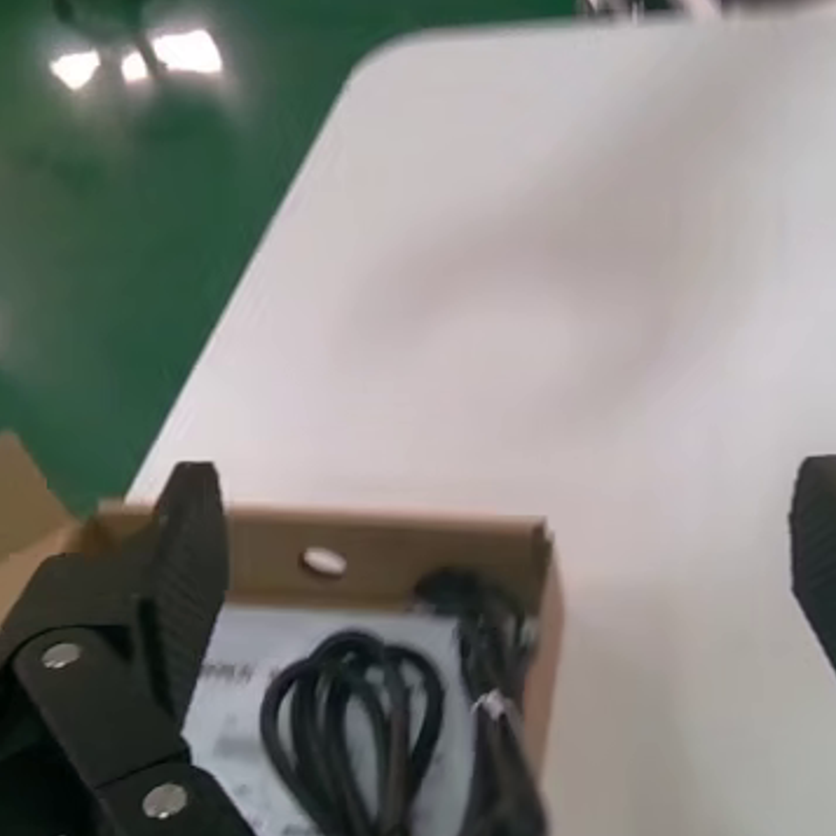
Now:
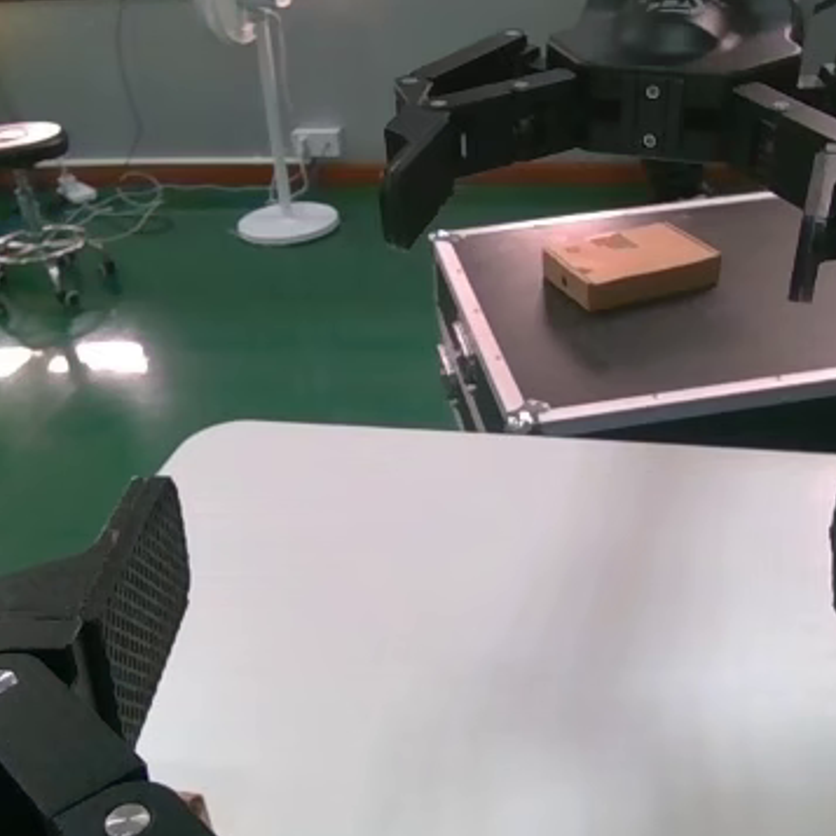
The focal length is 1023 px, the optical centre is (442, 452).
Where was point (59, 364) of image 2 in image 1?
[135, 63]
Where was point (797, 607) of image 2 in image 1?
out of view
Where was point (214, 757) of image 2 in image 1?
[522, 464]
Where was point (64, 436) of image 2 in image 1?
[156, 141]
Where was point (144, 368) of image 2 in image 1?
[229, 54]
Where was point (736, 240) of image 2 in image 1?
out of view
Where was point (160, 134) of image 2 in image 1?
out of view
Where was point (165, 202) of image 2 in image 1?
out of view
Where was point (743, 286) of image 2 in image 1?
out of view
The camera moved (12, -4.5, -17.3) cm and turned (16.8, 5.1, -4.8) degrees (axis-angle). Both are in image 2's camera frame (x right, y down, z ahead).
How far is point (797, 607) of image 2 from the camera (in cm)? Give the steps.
In image 1: out of view, so can't triangulate
Depth ≈ 66.9 cm
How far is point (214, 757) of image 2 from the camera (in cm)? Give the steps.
In image 1: (522, 464)
Lens distortion: small
Without the rotation = (522, 464) rotated by (-16.8, -5.1, 4.8) degrees = (417, 777)
Disparity in x = 417 − 214 = 203 px
Pixels from centre = 417 − 442 = -25 px
Depth = (focal length × move right − pixels from centre × move ahead) / disparity = (1023 × 12 − (-25) × (-17.3)) / 203 = (12276 − 432.5) / 203 = 11843.5 / 203 = 58.3 cm
